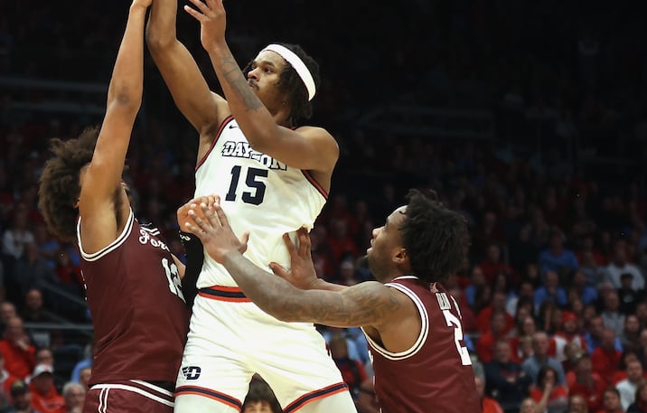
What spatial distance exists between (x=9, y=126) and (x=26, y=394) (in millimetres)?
6499

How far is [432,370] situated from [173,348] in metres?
0.95

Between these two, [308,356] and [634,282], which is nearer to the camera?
[308,356]

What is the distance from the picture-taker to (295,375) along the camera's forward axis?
606 cm

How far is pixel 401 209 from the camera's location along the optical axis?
595cm

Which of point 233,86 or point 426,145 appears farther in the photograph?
point 426,145

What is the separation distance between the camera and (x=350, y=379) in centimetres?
1511

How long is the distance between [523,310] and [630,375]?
128cm

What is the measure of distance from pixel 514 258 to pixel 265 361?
14.1 meters

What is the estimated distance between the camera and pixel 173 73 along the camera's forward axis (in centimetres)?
610

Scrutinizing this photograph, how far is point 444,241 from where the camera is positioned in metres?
5.88

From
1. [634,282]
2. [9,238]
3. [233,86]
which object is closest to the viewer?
[233,86]

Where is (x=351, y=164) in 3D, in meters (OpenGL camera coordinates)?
(0.36, 0.53, -20.77)

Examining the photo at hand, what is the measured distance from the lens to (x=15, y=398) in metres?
12.6

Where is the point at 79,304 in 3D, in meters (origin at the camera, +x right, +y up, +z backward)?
(-2.57, -1.03, -16.83)

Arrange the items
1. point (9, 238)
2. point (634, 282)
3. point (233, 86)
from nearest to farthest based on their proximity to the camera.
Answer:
1. point (233, 86)
2. point (9, 238)
3. point (634, 282)

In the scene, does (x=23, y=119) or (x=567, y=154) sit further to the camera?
(x=567, y=154)

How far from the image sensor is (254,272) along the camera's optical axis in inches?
218

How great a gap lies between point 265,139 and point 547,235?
14.9 m

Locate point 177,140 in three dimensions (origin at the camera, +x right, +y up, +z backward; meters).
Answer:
(-1.84, 0.83, -20.22)

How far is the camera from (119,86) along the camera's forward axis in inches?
227

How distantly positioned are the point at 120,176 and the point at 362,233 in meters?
13.0

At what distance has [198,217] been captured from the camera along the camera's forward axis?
5.63 meters
